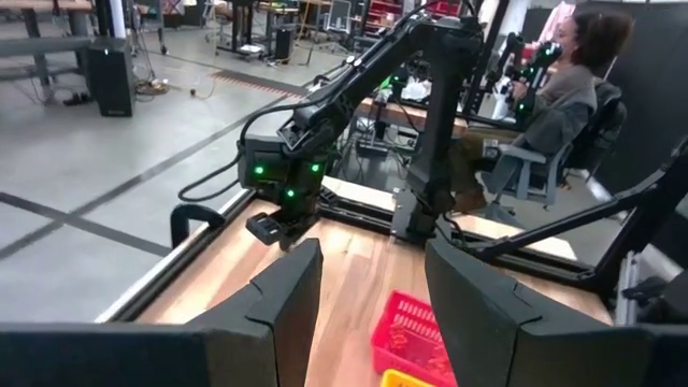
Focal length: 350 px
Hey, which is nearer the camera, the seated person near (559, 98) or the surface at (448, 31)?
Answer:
the surface at (448, 31)
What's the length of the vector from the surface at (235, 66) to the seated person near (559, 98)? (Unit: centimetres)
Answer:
~500 centimetres
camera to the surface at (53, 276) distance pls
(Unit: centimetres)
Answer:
~155 centimetres
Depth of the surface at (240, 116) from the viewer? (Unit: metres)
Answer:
~3.76 metres
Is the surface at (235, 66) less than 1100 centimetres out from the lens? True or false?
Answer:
true
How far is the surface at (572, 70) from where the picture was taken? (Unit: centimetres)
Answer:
~159 centimetres
